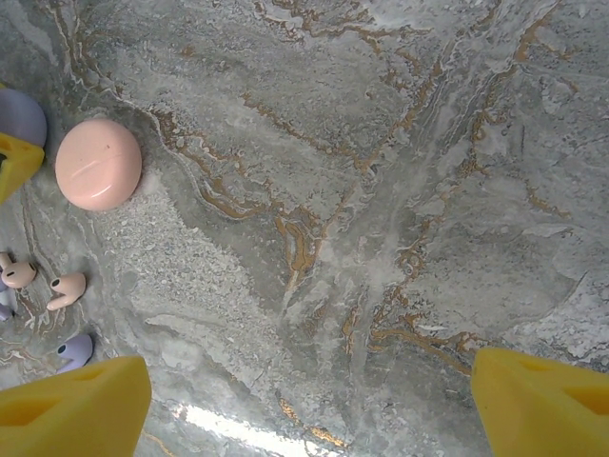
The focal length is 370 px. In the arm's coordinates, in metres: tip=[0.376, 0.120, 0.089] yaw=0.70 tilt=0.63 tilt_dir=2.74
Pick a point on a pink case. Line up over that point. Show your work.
Pink case: pixel (98, 162)
Spot straight below the gripper: (361, 326)
Error right in the image ~ -0.128 m
Error up in the image ~ 0.081 m
Image right, in the arm's axes = (cos(yaw), sin(yaw)) = (cos(0.70), sin(0.70)) = (0.765, 0.644)
Image up, in the arm's axes = (-sin(yaw), cos(yaw)) = (-0.644, 0.765)
Move = error right * image right + error up * image up = -0.128 * (0.765, 0.644) + 0.081 * (-0.644, 0.765) = (-0.150, -0.020) m
Goal = tip + move = (0.376, 0.120) + (-0.150, -0.020) = (0.226, 0.100) m
Length of the move = sqrt((-0.150)**2 + (-0.020)**2) = 0.151 m
Lined up before the move (within 0.02 m)? 0.151 >= 0.02, so no
